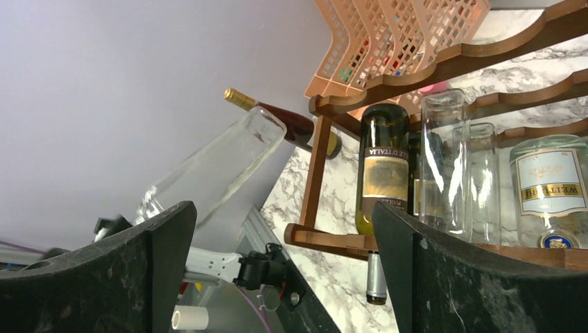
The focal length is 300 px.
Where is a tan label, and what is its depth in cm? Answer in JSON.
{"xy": [386, 159], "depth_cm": 43.1}
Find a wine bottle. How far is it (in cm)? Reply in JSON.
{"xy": [299, 137], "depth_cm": 71.6}
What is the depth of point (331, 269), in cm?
68.5
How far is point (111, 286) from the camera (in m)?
0.080
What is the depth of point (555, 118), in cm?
44.7
